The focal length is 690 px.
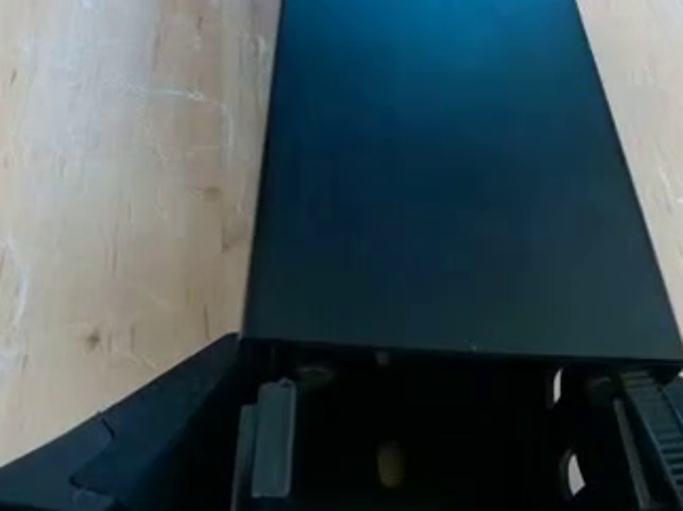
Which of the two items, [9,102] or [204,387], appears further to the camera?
[9,102]

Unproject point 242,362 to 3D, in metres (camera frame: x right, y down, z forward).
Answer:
(-0.013, 0.014, 0.092)

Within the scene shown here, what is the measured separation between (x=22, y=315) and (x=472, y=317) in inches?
3.33

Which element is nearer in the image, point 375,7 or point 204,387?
point 204,387

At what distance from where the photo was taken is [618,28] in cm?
20.1

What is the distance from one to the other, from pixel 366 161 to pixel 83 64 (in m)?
0.097

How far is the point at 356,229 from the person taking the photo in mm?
94

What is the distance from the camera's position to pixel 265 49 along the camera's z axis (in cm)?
17.6

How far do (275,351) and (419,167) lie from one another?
36 millimetres

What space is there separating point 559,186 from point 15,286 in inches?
3.88

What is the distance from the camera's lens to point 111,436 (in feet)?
0.227

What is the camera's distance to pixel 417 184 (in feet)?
0.325

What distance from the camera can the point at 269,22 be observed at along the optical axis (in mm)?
182

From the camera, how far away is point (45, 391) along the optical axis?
4.64 inches

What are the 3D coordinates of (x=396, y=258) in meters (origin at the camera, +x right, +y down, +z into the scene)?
(0.007, 0.000, 0.091)

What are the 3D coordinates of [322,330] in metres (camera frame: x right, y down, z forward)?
(-0.002, 0.009, 0.084)

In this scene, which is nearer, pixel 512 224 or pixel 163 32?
pixel 512 224

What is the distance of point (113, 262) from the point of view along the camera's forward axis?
0.134 m

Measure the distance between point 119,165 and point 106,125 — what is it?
0.041 feet

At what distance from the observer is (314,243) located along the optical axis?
92 mm

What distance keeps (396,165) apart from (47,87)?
0.099 metres

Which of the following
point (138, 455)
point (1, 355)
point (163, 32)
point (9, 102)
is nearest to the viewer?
point (138, 455)

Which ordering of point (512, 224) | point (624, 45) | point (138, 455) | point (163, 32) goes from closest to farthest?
point (138, 455) → point (512, 224) → point (163, 32) → point (624, 45)
